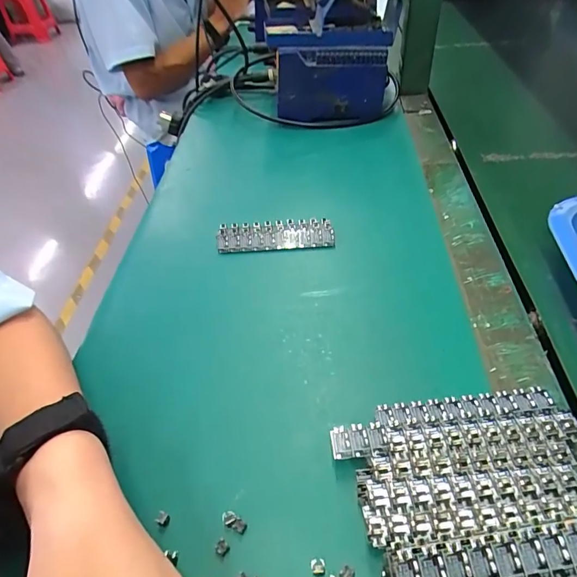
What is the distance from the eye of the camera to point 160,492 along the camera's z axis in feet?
0.813

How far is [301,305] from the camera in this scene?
34.9 centimetres

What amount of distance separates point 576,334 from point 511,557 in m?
0.196

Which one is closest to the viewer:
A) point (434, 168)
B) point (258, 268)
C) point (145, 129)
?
point (258, 268)

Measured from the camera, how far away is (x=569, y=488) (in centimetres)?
21.7

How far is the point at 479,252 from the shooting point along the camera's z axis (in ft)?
1.243

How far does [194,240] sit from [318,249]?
12.8cm

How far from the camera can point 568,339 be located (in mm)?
316

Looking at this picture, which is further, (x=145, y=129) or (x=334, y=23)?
(x=145, y=129)

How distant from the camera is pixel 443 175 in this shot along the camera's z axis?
1.566 ft

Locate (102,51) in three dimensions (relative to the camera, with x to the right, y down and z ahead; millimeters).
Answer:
(-456, -581, 1043)

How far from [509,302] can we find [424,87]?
1.353 feet

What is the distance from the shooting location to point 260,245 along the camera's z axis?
400 mm

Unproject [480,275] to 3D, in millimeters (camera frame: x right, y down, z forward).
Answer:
(162, -11, 360)

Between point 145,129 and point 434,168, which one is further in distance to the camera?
point 145,129

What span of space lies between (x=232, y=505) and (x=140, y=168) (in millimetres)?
1984

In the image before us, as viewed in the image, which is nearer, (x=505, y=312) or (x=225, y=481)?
(x=225, y=481)

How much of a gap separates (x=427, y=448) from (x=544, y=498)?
59 millimetres

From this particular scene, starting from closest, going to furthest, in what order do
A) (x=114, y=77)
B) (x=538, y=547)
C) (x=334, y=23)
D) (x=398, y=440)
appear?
(x=538, y=547), (x=398, y=440), (x=334, y=23), (x=114, y=77)

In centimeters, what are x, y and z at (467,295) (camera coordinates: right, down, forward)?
(14.6, 0.6, 34.6)

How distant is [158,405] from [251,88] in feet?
1.728

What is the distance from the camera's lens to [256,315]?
1.135 feet

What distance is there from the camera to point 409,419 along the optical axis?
25.7cm
